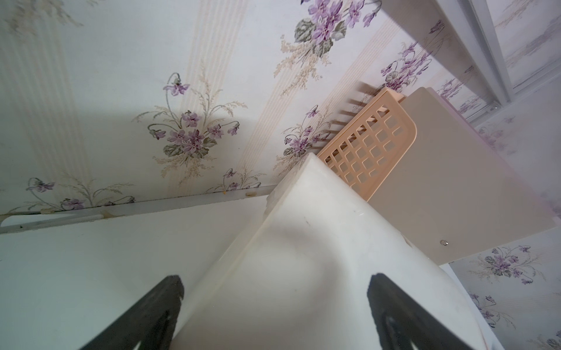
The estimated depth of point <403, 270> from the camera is 16.0 centimeters.
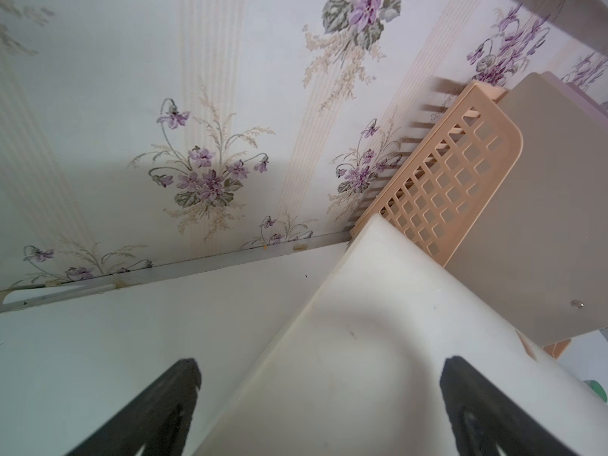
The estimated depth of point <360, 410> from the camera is 9.7 centimeters.
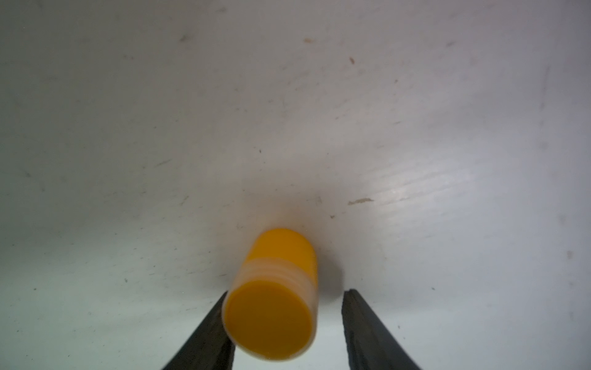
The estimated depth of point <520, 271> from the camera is 8.6 centimeters.
